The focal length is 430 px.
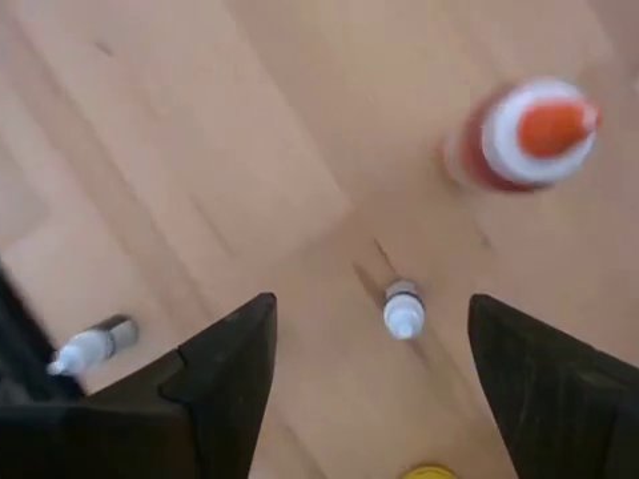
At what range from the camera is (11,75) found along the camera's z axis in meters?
0.247

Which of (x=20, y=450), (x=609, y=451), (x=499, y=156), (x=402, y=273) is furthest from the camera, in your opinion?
(x=402, y=273)

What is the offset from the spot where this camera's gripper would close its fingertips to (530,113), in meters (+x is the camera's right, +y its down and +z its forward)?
(0.040, -0.052, 0.004)

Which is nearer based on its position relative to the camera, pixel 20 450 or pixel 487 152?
pixel 20 450

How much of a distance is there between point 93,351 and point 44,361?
7.0 centimetres

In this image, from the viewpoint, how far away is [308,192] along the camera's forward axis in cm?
22.9

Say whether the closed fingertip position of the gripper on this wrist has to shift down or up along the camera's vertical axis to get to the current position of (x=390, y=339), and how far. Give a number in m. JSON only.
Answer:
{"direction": "down", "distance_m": 0.036}

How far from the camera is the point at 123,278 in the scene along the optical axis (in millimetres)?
250

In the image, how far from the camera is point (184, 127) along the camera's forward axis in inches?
9.20

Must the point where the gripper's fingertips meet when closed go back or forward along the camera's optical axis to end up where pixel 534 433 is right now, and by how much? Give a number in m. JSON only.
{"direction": "back", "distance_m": 0.030}

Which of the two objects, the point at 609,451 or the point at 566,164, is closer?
the point at 609,451

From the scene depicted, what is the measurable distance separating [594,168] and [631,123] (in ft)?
0.088

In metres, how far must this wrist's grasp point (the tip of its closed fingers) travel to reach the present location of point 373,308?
0.125

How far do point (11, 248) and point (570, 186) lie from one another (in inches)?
12.19

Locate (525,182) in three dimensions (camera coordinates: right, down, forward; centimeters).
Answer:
(6.1, -1.7, 12.5)

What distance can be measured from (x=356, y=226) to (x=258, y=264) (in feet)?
0.186

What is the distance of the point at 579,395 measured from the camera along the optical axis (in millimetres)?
65

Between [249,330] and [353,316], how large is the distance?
16.1 cm

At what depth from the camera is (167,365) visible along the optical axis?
0.218ft

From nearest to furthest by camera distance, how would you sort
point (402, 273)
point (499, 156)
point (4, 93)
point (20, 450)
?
point (20, 450)
point (499, 156)
point (402, 273)
point (4, 93)

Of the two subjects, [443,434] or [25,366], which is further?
[25,366]

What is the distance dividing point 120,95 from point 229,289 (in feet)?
0.394

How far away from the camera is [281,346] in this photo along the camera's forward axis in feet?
0.794

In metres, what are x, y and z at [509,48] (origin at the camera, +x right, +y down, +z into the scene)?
(0.092, -0.093, 0.203)

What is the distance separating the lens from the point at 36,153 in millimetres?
249

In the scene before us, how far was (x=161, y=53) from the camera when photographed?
231 millimetres

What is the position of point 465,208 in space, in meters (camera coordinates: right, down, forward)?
(0.075, -0.016, 0.217)
